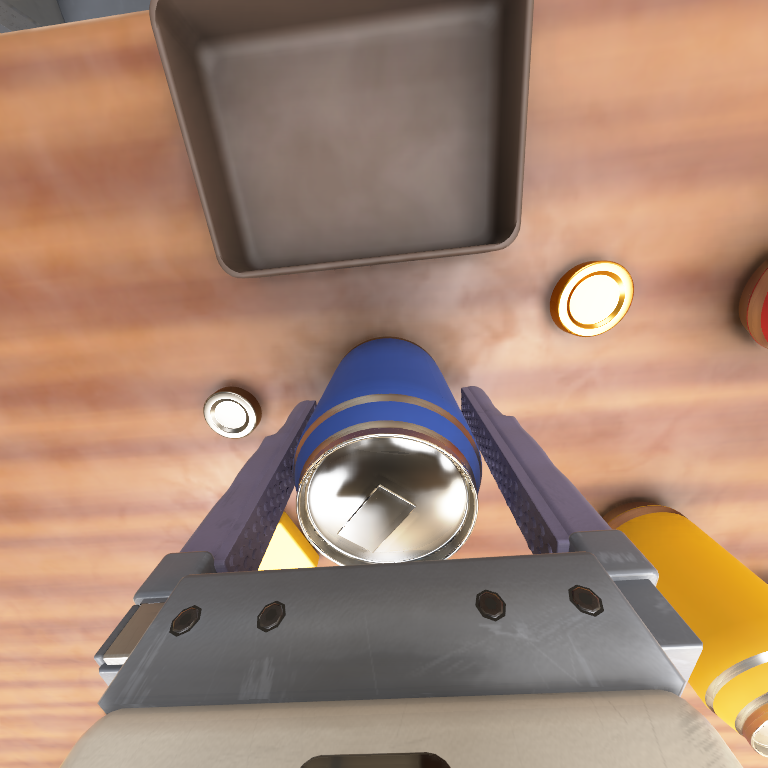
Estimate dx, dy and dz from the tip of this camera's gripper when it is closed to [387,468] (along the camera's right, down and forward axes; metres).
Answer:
(-0.002, 0.012, -0.082)

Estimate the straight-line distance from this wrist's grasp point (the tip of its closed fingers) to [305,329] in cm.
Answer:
6.9

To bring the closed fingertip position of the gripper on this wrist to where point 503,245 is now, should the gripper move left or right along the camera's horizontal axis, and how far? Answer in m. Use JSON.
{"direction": "right", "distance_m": 0.051}

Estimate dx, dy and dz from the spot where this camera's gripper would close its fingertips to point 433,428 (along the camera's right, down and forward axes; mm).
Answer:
(11, 0, -83)

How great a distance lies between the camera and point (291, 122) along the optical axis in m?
0.140

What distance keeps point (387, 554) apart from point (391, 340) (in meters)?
0.099

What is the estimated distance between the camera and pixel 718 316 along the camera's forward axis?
0.172 m

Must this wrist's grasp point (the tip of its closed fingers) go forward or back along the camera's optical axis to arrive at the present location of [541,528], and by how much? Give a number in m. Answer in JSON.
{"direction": "back", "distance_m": 0.091}

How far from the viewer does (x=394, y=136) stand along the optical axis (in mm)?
141

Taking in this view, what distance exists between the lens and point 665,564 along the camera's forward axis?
0.579ft

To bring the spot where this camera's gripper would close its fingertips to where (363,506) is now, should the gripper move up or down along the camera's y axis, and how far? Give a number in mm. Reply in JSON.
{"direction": "down", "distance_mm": 24}

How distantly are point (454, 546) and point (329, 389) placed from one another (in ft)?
0.230

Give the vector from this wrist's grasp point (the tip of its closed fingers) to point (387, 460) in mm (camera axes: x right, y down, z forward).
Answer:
(-2, 9, -83)

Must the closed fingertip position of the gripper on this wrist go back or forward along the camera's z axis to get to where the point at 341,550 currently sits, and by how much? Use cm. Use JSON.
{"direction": "back", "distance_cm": 6.9}

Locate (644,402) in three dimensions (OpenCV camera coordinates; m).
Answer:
(0.170, 0.012, 0.192)

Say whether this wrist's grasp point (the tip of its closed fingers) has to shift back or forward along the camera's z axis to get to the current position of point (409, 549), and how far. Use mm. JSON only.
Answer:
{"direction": "back", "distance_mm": 70}

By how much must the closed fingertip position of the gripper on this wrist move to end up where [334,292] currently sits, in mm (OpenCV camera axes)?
(-32, -66, 3)

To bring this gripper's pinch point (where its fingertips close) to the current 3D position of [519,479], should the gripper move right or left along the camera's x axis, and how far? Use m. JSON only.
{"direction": "right", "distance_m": 0.039}

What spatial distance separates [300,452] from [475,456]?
5.6cm

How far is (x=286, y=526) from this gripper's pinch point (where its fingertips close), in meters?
0.134
